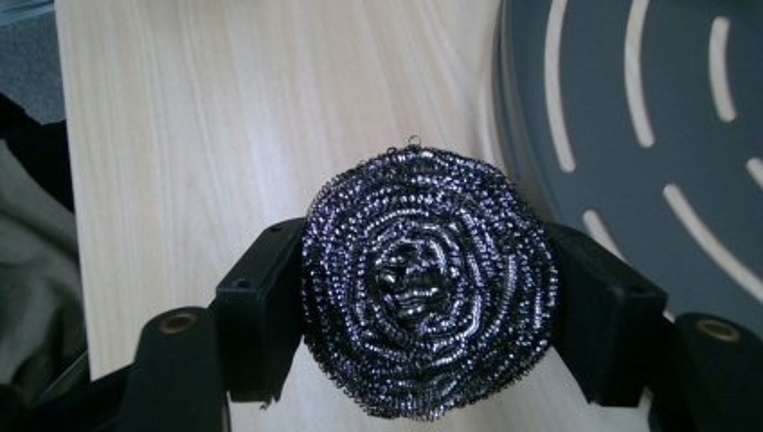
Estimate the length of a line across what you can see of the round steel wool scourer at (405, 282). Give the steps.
Physical size ≈ 5.3 cm
Edges: (303, 282), (556, 282)
Size in the image = 556 − 303 = 253 px
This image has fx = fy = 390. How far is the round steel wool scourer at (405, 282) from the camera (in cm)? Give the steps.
Distance = focal length × physical size / size in the image = 390 × 5.3 / 253 = 8.2 cm
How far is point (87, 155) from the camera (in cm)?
22.6
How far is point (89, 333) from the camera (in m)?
0.206
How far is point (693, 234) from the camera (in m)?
0.182
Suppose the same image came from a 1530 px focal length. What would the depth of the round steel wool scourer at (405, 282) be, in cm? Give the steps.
Distance = focal length × physical size / size in the image = 1530 × 5.3 / 253 = 32.1 cm
